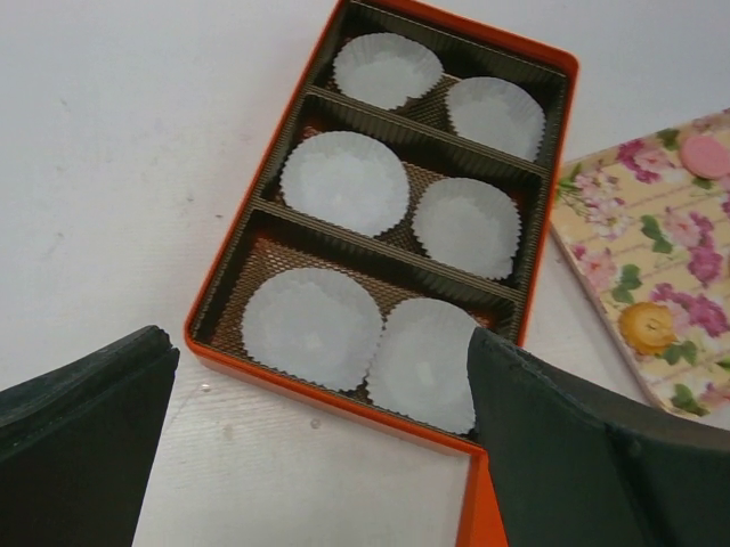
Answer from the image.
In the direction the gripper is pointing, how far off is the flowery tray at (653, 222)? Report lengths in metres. About 0.217 metres
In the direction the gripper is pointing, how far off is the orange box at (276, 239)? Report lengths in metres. About 0.167 metres
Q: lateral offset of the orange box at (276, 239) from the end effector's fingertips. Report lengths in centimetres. Left by 3.7 centimetres
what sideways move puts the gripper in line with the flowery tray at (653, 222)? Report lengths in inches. Right by 10.6 inches
